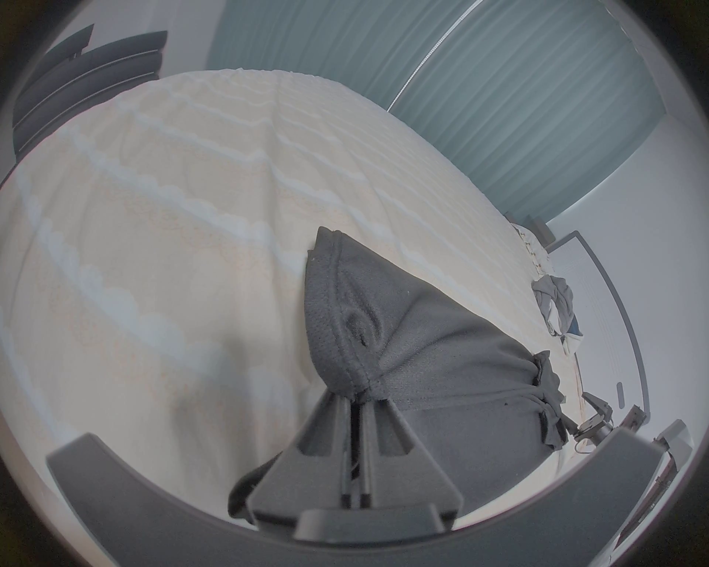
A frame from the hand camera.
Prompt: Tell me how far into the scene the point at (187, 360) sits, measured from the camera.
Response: Approximately 2.5 inches.

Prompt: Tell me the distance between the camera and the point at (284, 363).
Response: Approximately 3.4 inches.

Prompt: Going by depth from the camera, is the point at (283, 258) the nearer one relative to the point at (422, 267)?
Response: Yes.

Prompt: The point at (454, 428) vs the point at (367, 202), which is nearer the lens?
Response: The point at (454, 428).

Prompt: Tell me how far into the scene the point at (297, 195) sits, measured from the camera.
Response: Approximately 5.7 inches.

